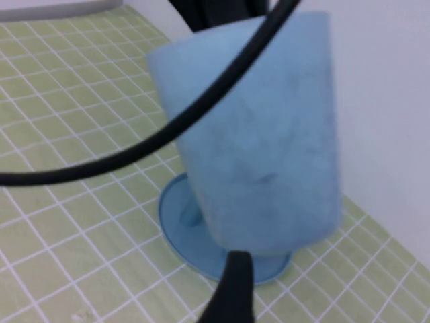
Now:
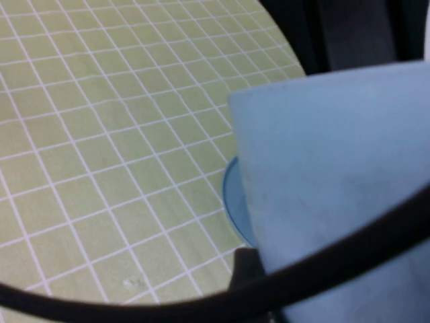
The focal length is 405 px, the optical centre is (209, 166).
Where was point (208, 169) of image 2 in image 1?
[143, 199]
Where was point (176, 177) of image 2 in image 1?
[112, 210]
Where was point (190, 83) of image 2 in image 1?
[115, 120]
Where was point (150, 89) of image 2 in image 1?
[77, 129]
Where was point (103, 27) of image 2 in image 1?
[22, 75]
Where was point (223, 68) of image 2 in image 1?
[145, 105]
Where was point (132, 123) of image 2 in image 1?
[62, 163]
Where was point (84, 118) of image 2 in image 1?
[12, 163]
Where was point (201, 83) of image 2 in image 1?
[126, 120]
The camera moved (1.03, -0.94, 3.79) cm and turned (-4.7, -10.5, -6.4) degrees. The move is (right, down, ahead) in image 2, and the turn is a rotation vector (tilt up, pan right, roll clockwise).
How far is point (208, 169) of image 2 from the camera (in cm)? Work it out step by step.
Match in image 1: (143, 199)
Lens distortion: small
Corrected for the turn = (143, 199) rotated by (4.7, 10.5, 6.4) degrees = (216, 162)
Disparity in x = 216 − 208 = 8 px, too small to triangulate
Depth ≈ 49.3 cm
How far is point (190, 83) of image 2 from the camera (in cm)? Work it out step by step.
Match in image 1: (115, 120)
Lens distortion: small
Corrected for the turn = (115, 120) rotated by (4.7, 10.5, 6.4) degrees = (197, 81)
Disparity in x = 197 − 190 = 7 px, too small to triangulate
Depth ≈ 58.6 cm
